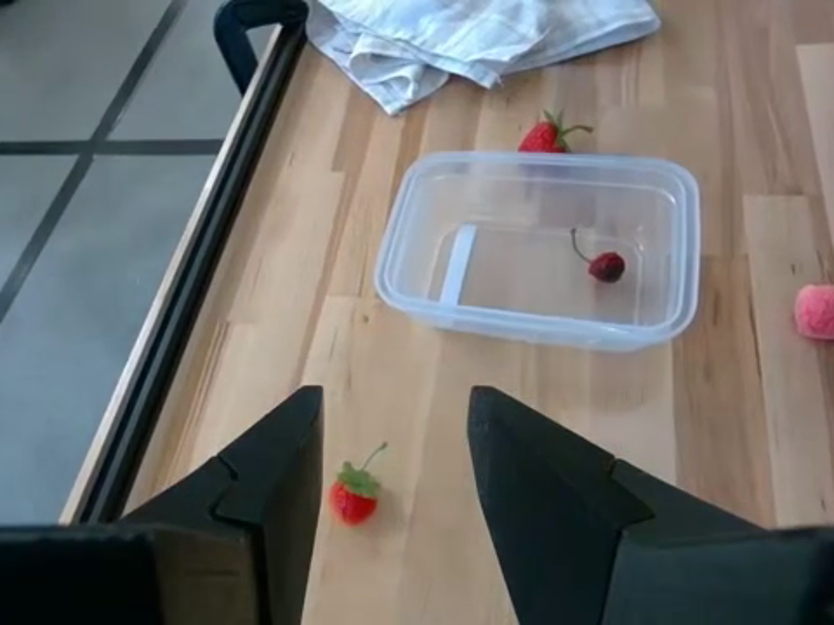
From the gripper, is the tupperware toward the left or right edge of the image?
Right.

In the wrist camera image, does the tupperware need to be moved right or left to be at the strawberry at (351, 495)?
Left.

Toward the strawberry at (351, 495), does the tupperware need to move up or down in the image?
Down.

